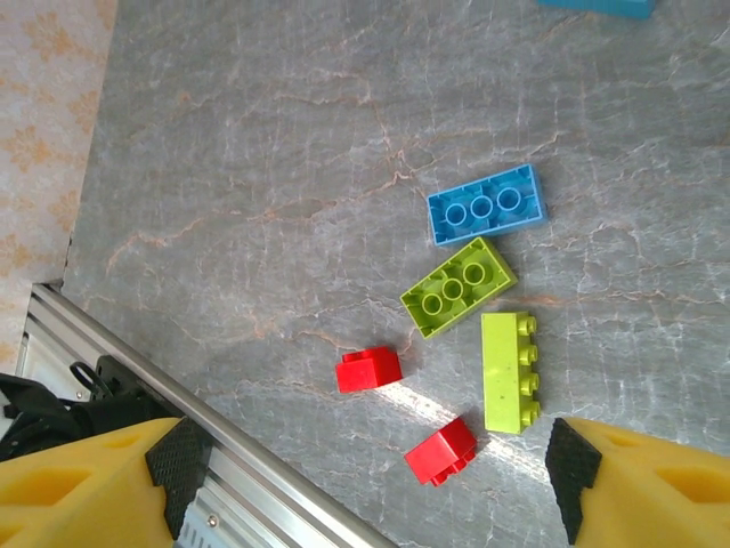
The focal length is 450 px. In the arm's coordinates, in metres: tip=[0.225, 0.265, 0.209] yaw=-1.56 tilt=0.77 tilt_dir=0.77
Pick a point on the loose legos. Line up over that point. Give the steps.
Loose legos: pixel (459, 287)
Going straight down, the gripper lands at: (559, 353)
Offset right in the picture ≈ -0.054 m
Offset up in the picture ≈ 0.039 m
Picture right, in the arm's axes = (cos(yaw), sin(yaw)) = (cos(-1.56), sin(-1.56)) = (0.011, -1.000)
Picture up, in the arm's axes = (-sin(yaw), cos(yaw)) = (1.000, 0.011)
Move = offset right × picture right + offset up × picture up = -0.054 × (0.011, -1.000) + 0.039 × (1.000, 0.011) = (0.038, 0.054) m
Target = tip + move = (0.225, 0.265) + (0.038, 0.054) = (0.263, 0.319) m
Length of the move = √(0.038² + 0.054²) = 0.066 m
Already lined up (within 0.02 m)? 0.066 ≥ 0.02, so no
